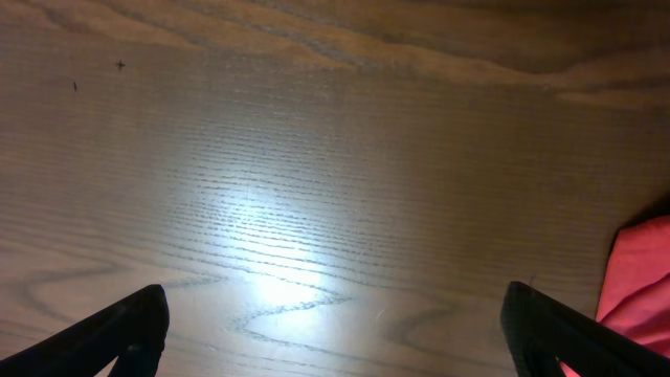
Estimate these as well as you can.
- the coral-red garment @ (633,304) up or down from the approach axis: down
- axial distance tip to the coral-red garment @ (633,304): 13.8 centimetres
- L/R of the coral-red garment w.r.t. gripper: right
